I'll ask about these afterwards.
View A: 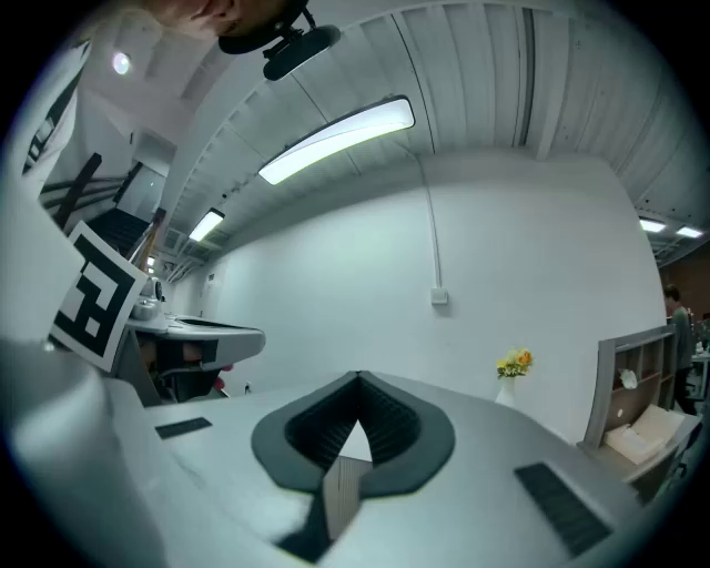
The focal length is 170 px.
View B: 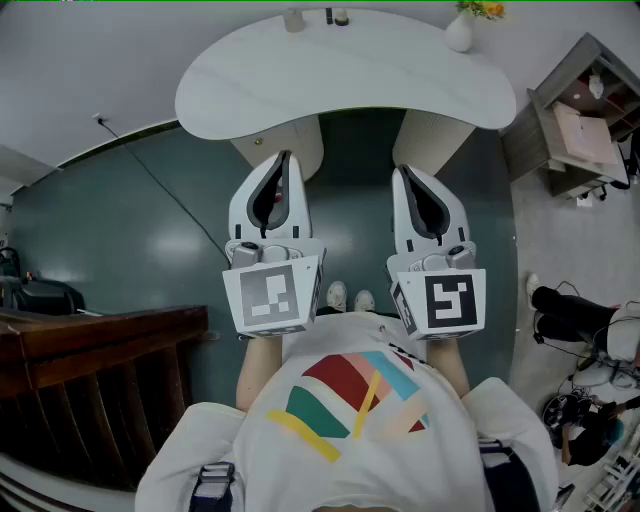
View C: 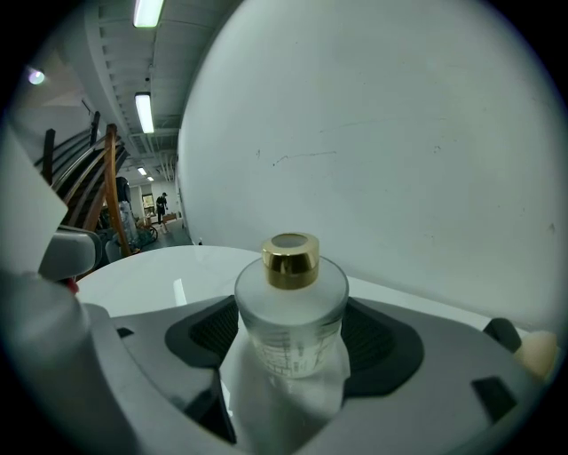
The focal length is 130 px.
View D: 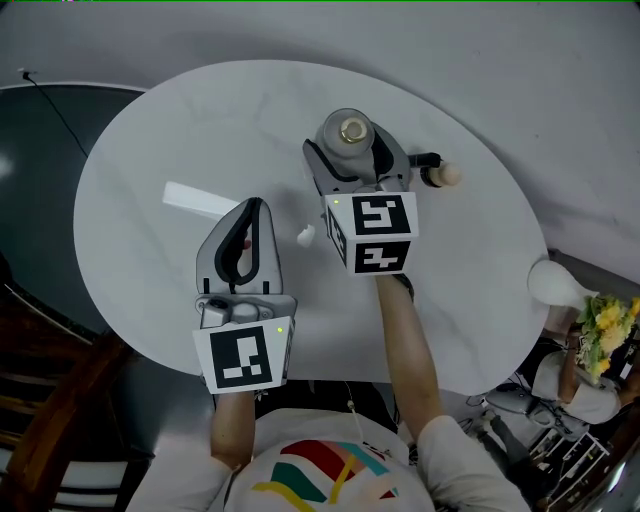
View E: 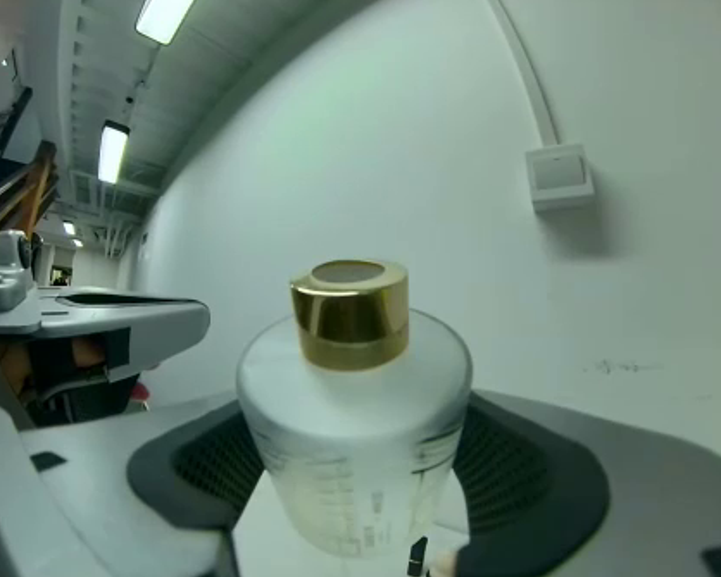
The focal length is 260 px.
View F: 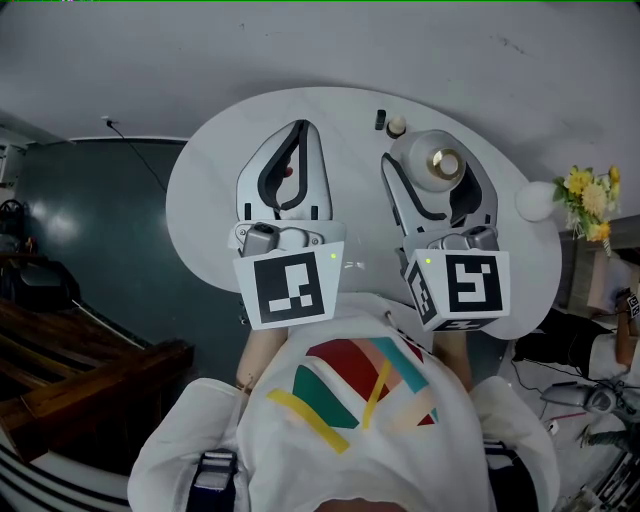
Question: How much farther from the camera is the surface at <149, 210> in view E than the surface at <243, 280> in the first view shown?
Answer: 0.76 m

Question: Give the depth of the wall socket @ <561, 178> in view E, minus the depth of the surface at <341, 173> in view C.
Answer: 0.11 m

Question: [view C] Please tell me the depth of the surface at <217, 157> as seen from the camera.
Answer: around 0.49 m

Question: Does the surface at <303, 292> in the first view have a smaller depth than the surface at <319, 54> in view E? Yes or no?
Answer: no

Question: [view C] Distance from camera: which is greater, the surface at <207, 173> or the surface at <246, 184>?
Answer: the surface at <207, 173>

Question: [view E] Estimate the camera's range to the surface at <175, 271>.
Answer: around 1.45 m

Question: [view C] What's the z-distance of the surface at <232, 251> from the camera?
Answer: around 0.27 m

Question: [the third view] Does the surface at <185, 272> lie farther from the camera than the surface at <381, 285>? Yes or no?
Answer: yes

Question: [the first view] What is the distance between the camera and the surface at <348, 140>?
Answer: around 0.84 m

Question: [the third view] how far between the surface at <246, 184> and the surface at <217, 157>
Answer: around 0.28 m

